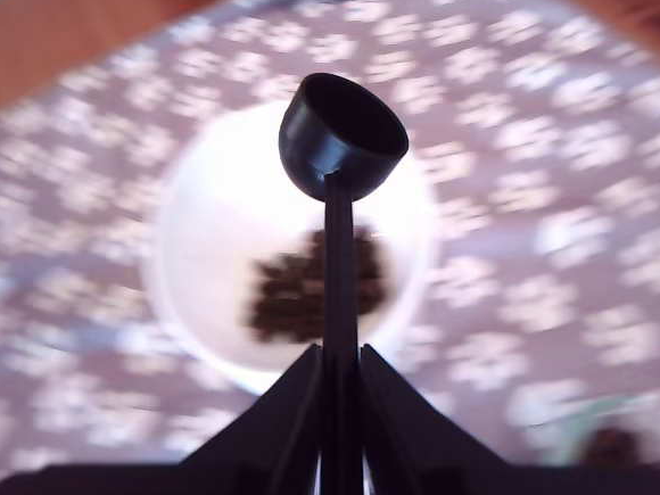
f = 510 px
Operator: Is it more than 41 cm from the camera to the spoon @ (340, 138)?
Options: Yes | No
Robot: No
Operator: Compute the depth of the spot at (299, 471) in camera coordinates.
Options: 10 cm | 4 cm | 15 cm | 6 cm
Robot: 10 cm
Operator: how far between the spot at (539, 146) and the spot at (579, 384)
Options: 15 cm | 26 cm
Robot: 15 cm
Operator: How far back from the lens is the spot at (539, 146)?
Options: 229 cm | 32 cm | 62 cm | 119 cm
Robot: 32 cm
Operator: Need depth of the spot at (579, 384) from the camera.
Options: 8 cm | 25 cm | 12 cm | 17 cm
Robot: 25 cm
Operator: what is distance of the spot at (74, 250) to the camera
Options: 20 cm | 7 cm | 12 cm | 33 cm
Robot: 33 cm
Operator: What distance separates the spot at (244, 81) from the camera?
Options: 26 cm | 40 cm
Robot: 40 cm
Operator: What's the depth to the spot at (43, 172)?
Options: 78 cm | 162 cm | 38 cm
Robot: 38 cm
